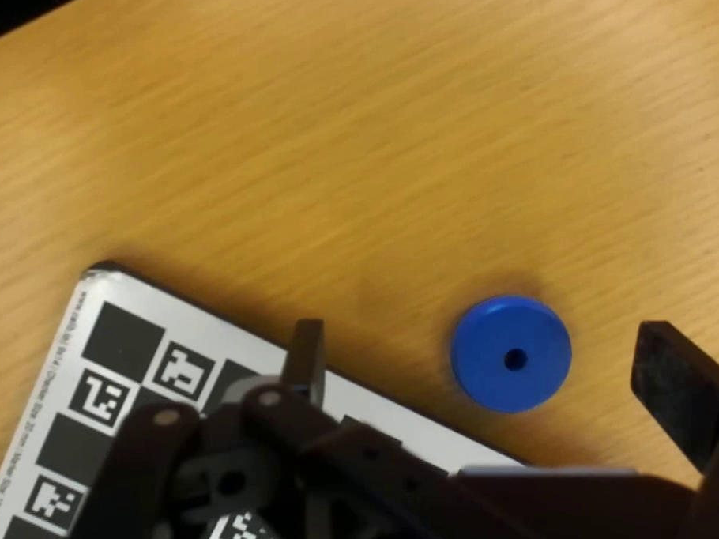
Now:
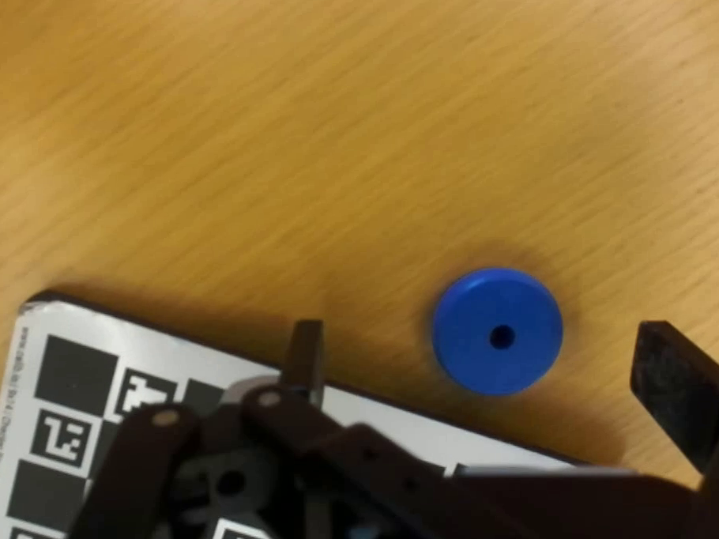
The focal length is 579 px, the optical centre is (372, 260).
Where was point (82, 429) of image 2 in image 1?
[120, 392]
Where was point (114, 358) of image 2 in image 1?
[161, 330]
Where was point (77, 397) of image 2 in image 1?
[120, 362]
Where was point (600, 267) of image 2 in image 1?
[611, 307]
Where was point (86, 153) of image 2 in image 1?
[163, 142]
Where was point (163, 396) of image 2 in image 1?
[200, 371]
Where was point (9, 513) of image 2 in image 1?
[39, 461]
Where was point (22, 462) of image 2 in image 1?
[59, 415]
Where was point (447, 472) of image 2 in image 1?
[450, 472]
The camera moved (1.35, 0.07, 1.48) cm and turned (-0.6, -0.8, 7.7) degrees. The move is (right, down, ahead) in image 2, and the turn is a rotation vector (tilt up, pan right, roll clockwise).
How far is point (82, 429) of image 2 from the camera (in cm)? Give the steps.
In image 1: (120, 392)
Lens distortion: small
Without the rotation = (120, 392) rotated by (0.6, 0.8, -7.7) degrees = (150, 417)
Disparity in x = 150 - 82 = 68 px
Pixels from centre = 150 - 372 = -222 px
Depth = (focal length · move right - pixels from centre · move ahead) / disparity = (579 · 1.35 - (-222) · 1.48) / 68 = (781.65 - (-328.56)) / 68 = 1110.21 / 68 = 16.3 cm
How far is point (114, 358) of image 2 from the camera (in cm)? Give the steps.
In image 1: (161, 330)
Lens distortion: small
Without the rotation = (161, 330) rotated by (0.6, 0.8, -7.7) degrees = (181, 350)
Disparity in x = 181 - 114 = 67 px
Pixels from centre = 181 - 372 = -191 px
Depth = (focal length · move right - pixels from centre · move ahead) / disparity = (579 · 1.35 - (-191) · 1.48) / 67 = (781.65 - (-282.68)) / 67 = 1064.33 / 67 = 15.9 cm
